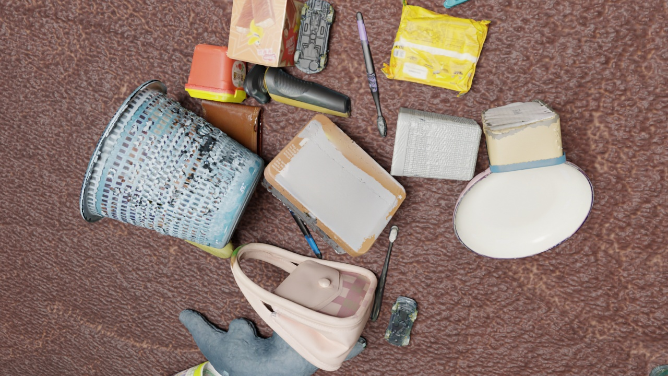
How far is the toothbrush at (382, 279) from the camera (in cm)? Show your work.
Opposite edges: (395, 225), (373, 321)
Real size across the view ≈ 16.4 cm
Size in the image = √((395 - 373)² + (321 - 225)²) = 98 px
Focal length ≈ 480 px
Distance from the camera = focal length · real size / size in the image = 480 · 16.4 / 98 = 80.3 cm
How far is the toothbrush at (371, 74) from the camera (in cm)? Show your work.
Opposite edges: (358, 11), (384, 136)
Real size across the view ≈ 19.2 cm
Size in the image = √((384 - 358)² + (136 - 11)²) = 128 px
Distance from the camera = focal length · real size / size in the image = 480 · 19.2 / 128 = 72.0 cm
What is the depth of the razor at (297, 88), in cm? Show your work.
Opposite edges: (243, 82), (350, 100)
Real size across the view ≈ 16.6 cm
Size in the image = √((350 - 243)² + (100 - 82)²) = 109 px
Distance from the camera = focal length · real size / size in the image = 480 · 16.6 / 109 = 73.1 cm
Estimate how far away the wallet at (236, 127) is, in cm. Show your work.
Opposite edges: (203, 116), (263, 116)
Real size across the view ≈ 9.8 cm
Size in the image = 263 - 203 = 60 px
Distance from the camera = focal length · real size / size in the image = 480 · 9.8 / 60 = 78.4 cm
